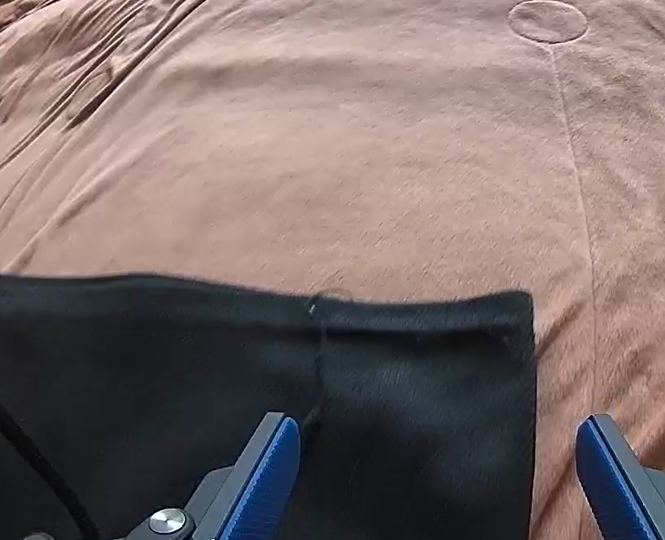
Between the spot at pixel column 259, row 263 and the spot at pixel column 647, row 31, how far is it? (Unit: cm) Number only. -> 26.5
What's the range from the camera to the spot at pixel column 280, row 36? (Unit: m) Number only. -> 0.326
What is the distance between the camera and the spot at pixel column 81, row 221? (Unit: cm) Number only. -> 26.7
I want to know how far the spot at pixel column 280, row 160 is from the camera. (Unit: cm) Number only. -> 24.9
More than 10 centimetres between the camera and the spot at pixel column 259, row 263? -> yes
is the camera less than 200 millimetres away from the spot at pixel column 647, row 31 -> no
